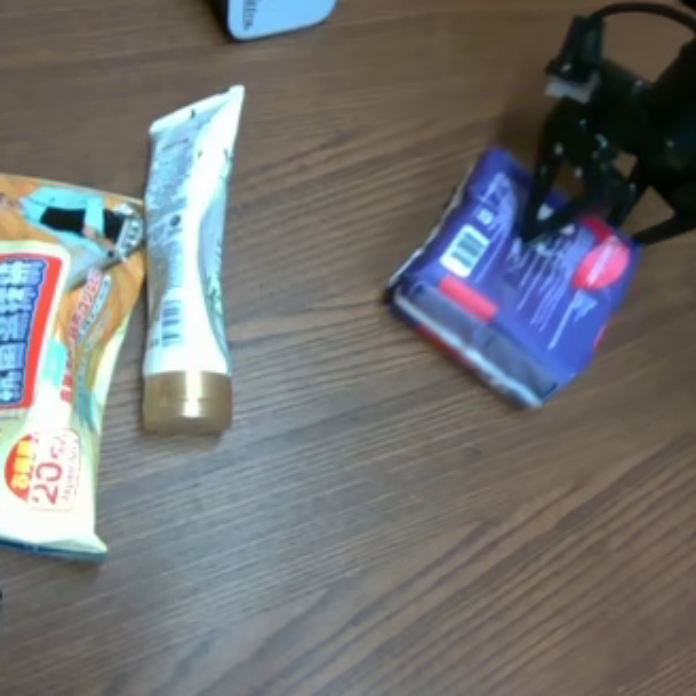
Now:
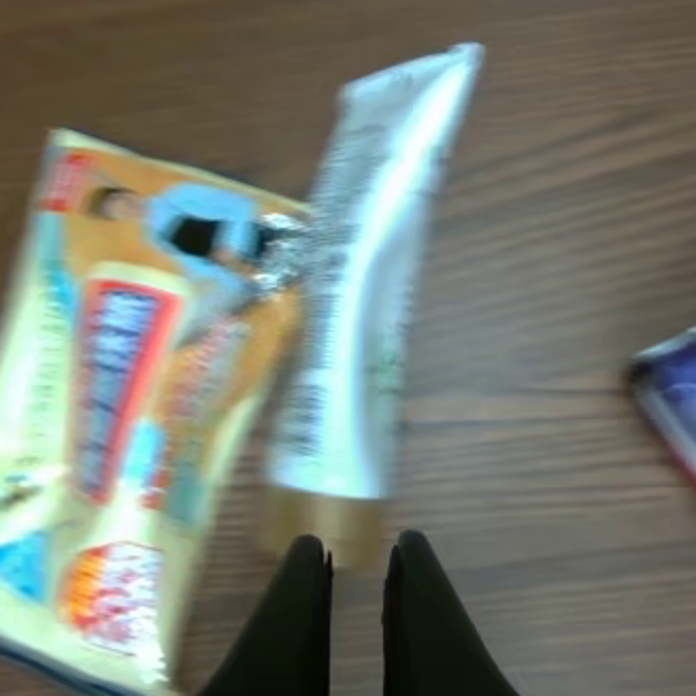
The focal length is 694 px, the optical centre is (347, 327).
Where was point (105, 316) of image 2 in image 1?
[2, 278]
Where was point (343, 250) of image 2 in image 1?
[179, 213]
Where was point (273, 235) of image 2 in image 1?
[118, 219]
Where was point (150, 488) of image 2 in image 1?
[63, 387]
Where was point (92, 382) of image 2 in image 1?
[1, 326]
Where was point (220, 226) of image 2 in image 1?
[80, 213]
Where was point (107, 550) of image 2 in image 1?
[37, 435]
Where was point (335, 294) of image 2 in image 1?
[179, 241]
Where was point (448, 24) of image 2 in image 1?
[211, 82]
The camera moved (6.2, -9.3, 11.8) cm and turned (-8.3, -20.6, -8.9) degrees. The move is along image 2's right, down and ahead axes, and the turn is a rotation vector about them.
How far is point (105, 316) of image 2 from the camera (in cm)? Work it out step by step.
In image 1: (2, 278)
Lens distortion: small
Without the rotation = (2, 278) rotated by (8.3, 20.6, 8.9) degrees = (289, 154)
Shift in x = 289 - 105 = 184 px
Pixels from centre = 289 - 347 = -58 px
Depth = (focal length * move right - pixels from centre * move ahead) / shift = (694 * 6.2 - (-58) * 11.8) / 184 = (4302.8 - (-684.4)) / 184 = 4987.2 / 184 = 27.1 cm
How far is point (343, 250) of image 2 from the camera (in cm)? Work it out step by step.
In image 1: (179, 213)
Lens distortion: small
Without the rotation = (179, 213) rotated by (8.3, 20.6, 8.9) degrees = (458, 103)
Shift in y = 103 - 250 = -147 px
Pixels from centre = 103 - 327 = -224 px
Depth = (focal length * move down - pixels from centre * move ahead) / shift = (694 * (-9.3) - (-224) * 11.8) / (-147) = (-6454.2 - (-2643.2)) / (-147) = -3811 / (-147) = 25.9 cm
